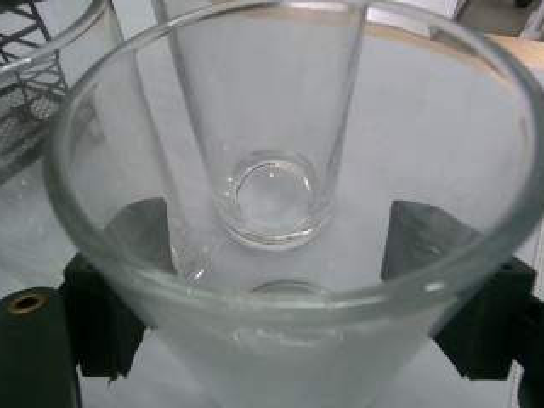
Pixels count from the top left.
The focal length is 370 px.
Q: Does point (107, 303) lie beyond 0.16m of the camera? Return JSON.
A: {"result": false}
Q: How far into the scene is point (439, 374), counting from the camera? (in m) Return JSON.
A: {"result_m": 0.128}
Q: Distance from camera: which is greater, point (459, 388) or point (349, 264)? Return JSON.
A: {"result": "point (349, 264)"}
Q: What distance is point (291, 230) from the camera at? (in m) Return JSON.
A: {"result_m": 0.159}
